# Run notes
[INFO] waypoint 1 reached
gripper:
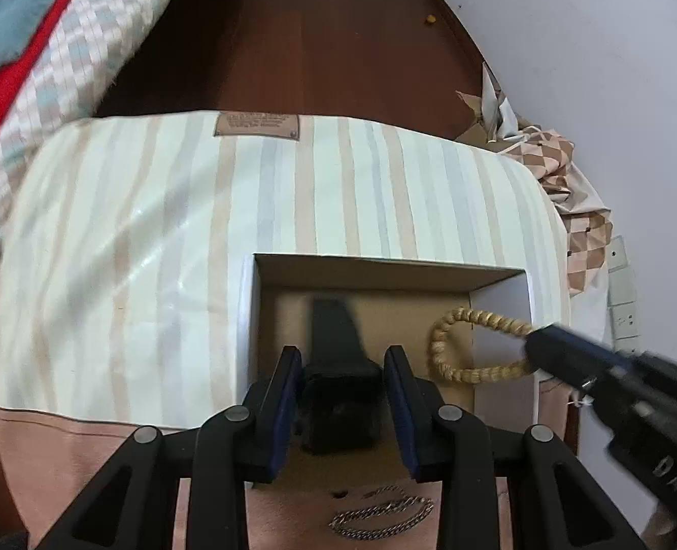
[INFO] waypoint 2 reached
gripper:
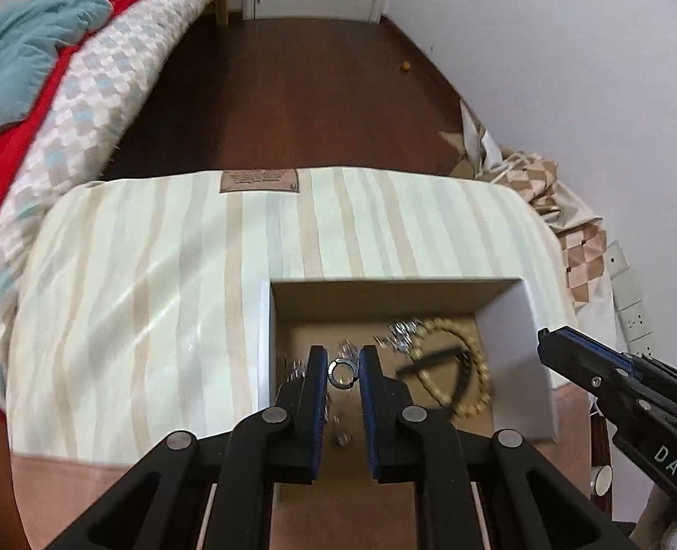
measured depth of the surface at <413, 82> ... 126.5 cm
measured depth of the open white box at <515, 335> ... 20.0 cm
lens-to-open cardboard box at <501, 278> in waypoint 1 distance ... 20.1 cm
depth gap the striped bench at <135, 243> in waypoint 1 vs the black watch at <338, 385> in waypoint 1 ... 9.7 cm
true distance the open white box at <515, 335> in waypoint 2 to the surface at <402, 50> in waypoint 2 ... 185.2 cm
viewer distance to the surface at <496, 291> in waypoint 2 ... 21.2 cm
